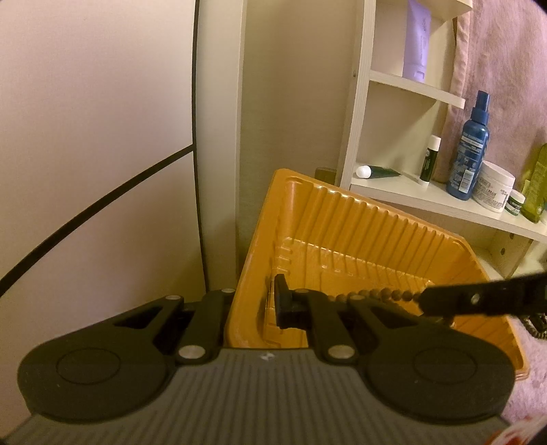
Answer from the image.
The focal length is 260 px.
1. What is the true 3D distance from the blue bottle located at (470, 151) to the spot at (354, 395)? No need to be exact.
342 mm
2. depth of the blue bottle located at (470, 151)
No need to be exact.
Around 244 mm.
3. Tell which is farther away: the spot at (236, 182) or the spot at (331, 200).
My answer is the spot at (236, 182).
4. Is distance camera to the spot at (289, 62) smaller than 660 mm?
Yes
